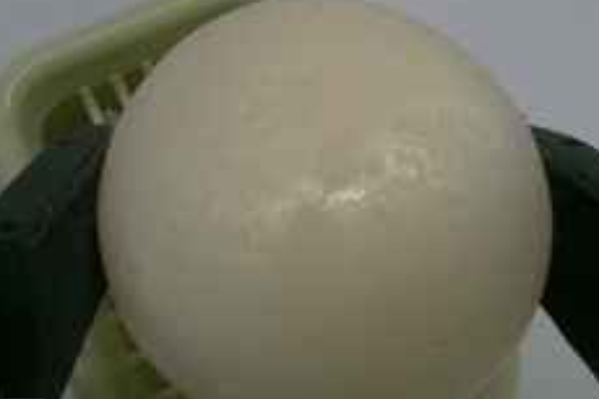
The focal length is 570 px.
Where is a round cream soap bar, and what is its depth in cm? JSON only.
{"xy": [324, 194], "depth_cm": 6.8}
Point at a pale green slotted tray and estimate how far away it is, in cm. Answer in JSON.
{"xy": [69, 82], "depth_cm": 14.1}
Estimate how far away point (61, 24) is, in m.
0.179
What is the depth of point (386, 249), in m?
0.067
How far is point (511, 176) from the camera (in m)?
0.073
